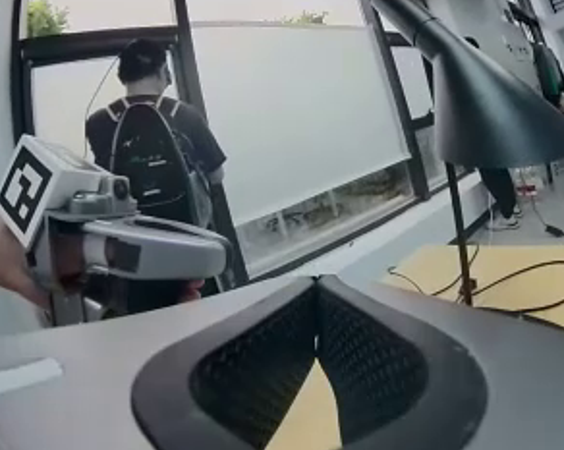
how far away is the lamp from the camera in this shot
(Unit: centimetres)
If something is missing from the image, reply "can't see it".

about 20cm

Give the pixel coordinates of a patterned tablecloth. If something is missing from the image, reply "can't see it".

can't see it

